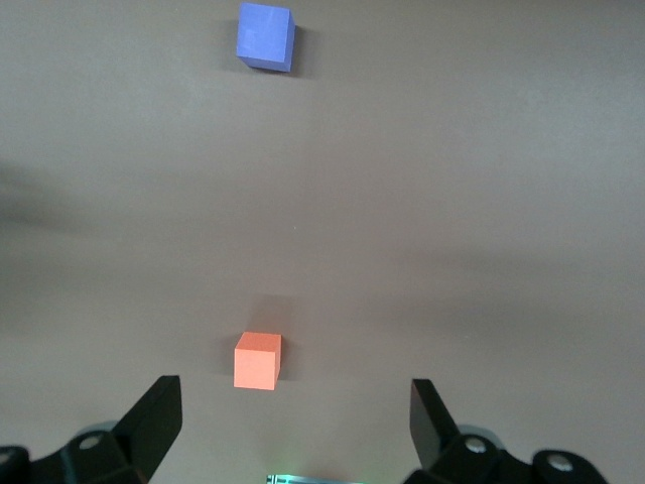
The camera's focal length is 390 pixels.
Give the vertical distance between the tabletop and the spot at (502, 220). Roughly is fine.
about 0 centimetres
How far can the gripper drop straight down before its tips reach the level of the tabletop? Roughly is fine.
about 42 centimetres
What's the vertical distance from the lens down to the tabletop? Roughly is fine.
about 57 centimetres
